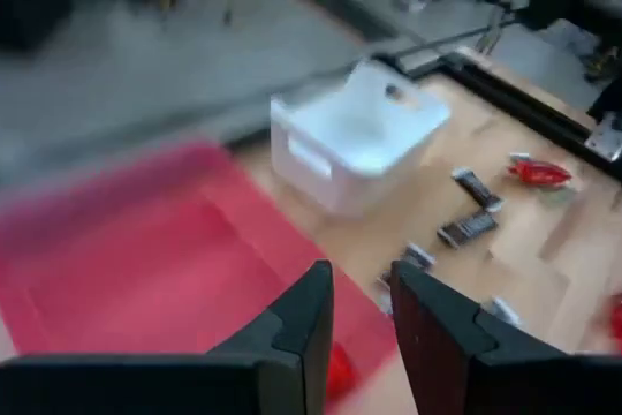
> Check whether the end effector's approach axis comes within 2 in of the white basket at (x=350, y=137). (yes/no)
yes
